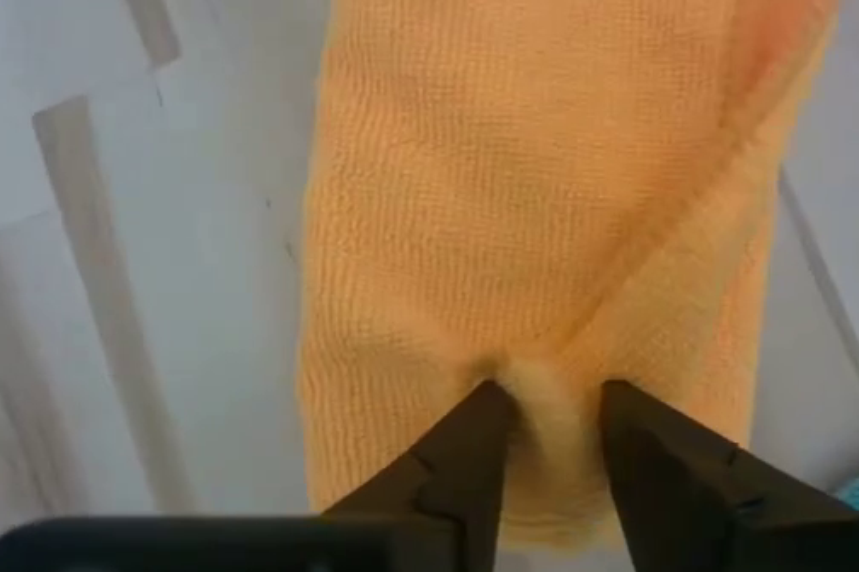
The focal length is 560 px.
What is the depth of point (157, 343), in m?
0.139
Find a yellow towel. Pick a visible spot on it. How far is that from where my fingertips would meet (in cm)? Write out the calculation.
Where the fingertips would meet: pixel (552, 395), depth ≈ 10.9 cm
Yellow towel: pixel (553, 126), depth ≈ 12.4 cm
Ahead = object depth − fingertip depth = 12.4 − 10.9 = 1.5 cm
Right of the fingertips ≈ 0.2 cm
Down from the fingertips ≈ -5.8 cm
Distance = √(ahead² + right² + down²) = √(1.5² + 0.2² + (-5.8)²) = 6.0 cm
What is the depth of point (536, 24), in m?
0.126
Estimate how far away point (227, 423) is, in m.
0.137
